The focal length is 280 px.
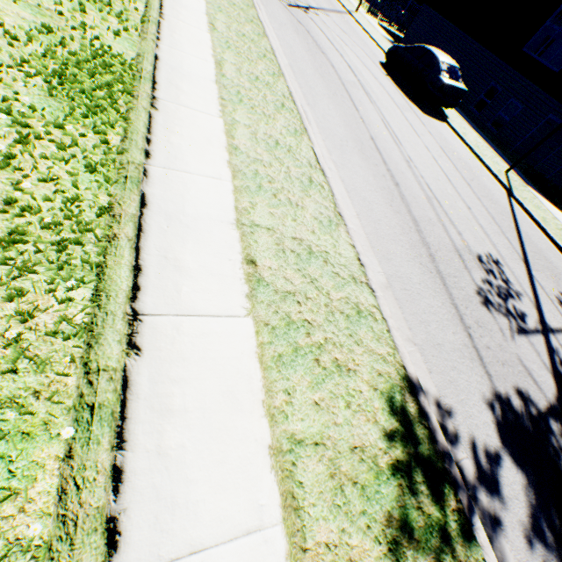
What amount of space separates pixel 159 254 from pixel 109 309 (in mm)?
794

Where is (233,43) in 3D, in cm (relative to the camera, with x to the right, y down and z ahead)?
(-127, -632, 747)

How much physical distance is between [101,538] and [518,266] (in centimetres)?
903

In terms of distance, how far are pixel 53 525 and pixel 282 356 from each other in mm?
2023

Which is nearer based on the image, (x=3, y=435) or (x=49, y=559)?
(x=49, y=559)

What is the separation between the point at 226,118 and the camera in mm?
5191

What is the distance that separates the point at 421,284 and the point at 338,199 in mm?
2107

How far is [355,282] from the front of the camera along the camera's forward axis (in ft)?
13.4

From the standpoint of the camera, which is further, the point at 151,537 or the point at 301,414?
the point at 301,414

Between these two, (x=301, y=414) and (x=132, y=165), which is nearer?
(x=301, y=414)

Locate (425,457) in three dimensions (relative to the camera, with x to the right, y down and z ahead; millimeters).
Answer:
(1526, 1860, 2969)

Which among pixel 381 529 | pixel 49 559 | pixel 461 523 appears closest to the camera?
pixel 49 559

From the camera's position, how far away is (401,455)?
2.88 meters

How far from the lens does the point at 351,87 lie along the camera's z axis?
9992 millimetres

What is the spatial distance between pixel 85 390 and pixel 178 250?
160 cm

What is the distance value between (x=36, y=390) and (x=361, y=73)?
14481 millimetres

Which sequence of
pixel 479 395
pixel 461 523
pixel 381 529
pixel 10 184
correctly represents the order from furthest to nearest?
pixel 479 395 → pixel 10 184 → pixel 461 523 → pixel 381 529

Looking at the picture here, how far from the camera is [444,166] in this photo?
919 cm

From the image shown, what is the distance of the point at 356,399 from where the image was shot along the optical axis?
119 inches

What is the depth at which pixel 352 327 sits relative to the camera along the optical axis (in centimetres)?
358

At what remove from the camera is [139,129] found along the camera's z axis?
13.3 ft

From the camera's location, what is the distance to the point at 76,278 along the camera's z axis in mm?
2615

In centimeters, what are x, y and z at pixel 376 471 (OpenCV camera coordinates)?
(91, 182, 268)
